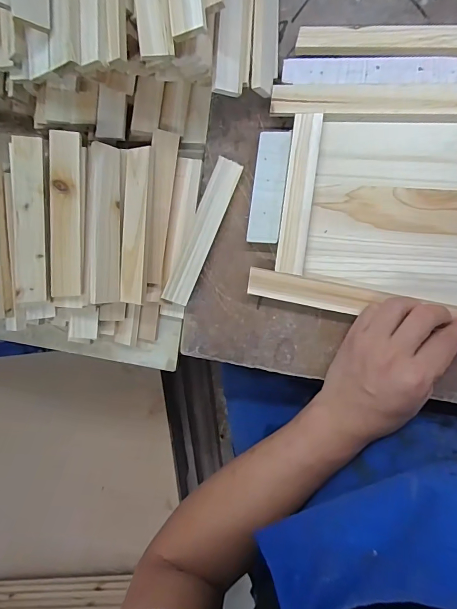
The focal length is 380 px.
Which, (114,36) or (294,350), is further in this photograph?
(294,350)

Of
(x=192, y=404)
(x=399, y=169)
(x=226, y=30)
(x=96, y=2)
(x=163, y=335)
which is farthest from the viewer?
(x=192, y=404)

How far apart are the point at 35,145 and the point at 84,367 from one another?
36.41 inches

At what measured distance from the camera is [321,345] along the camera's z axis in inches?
15.46

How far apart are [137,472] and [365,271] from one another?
1045mm

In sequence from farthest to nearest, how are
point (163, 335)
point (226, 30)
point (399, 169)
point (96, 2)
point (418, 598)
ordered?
1. point (163, 335)
2. point (399, 169)
3. point (226, 30)
4. point (96, 2)
5. point (418, 598)

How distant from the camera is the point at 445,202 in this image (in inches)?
13.83

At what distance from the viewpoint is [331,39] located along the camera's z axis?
13.75 inches

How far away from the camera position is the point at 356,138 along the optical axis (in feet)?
1.177

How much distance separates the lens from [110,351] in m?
0.437

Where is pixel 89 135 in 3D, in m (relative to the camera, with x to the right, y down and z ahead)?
(-0.147, -0.179, 0.383)

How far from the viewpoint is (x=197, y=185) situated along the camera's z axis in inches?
15.34

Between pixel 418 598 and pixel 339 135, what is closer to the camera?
pixel 418 598

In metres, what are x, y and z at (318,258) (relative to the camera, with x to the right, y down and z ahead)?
(0.089, -0.046, 0.373)

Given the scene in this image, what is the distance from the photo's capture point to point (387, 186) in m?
0.359

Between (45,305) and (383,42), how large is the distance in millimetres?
406

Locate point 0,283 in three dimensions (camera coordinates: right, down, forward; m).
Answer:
(-0.219, -0.021, 0.355)

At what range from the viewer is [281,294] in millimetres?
383

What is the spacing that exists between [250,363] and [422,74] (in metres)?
0.323

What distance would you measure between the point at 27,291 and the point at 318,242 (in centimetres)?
28.3

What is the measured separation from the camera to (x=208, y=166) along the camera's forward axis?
390mm

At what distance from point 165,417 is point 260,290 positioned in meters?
0.455

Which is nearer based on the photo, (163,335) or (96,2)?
(96,2)
